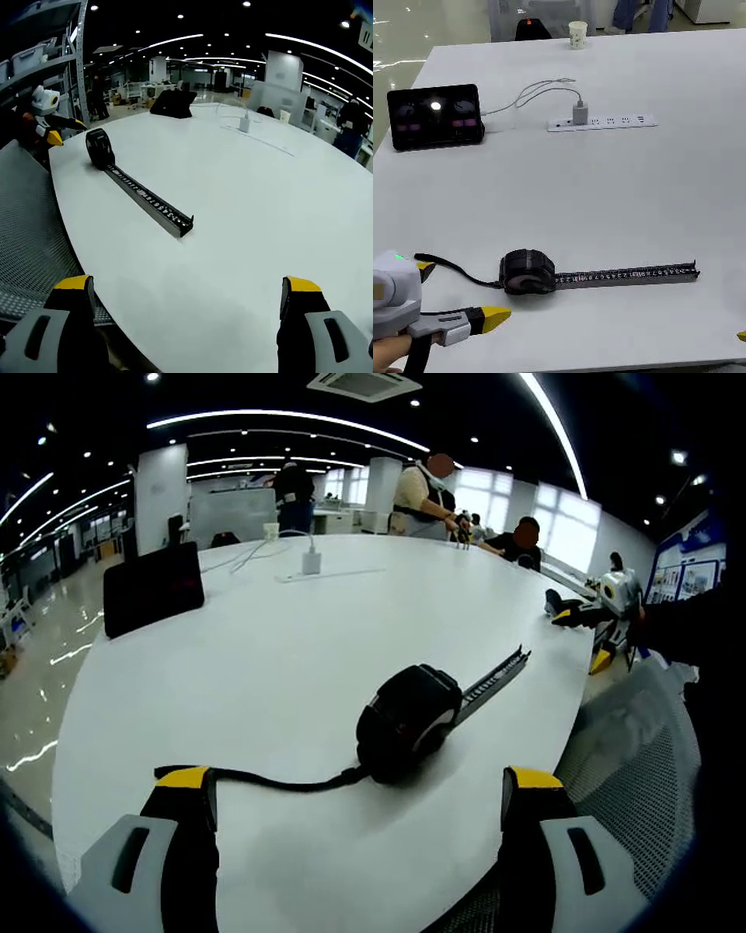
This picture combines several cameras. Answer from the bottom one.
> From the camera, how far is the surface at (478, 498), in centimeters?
465.9
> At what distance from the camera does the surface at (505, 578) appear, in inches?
36.2
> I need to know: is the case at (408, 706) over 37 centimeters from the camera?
no
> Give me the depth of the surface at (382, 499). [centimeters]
526.9
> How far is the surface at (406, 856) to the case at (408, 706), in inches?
4.6
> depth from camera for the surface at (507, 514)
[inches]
166.8
